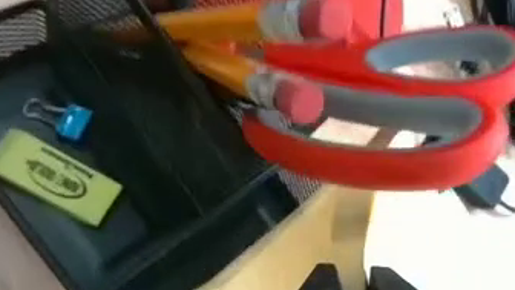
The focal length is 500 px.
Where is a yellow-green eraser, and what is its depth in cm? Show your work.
Location: (25, 161)
Edges: (40, 199), (65, 153)
Apparent span = √((65 − 40)² + (199 − 153)²) = 52 px
Physical span ≈ 2.1 cm
Distance from the camera = focal length × physical span ÷ apparent span = 500 × 2.1 ÷ 52 = 20.2 cm
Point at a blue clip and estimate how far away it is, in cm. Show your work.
Location: (66, 118)
Edges: (26, 104), (85, 128)
Apparent span = √((85 − 26)² + (128 − 104)²) = 64 px
Physical span ≈ 2.5 cm
Distance from the camera = focal length × physical span ÷ apparent span = 500 × 2.5 ÷ 64 = 19.5 cm
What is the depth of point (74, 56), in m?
0.210
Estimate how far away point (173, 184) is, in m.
0.221
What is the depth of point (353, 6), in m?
0.268
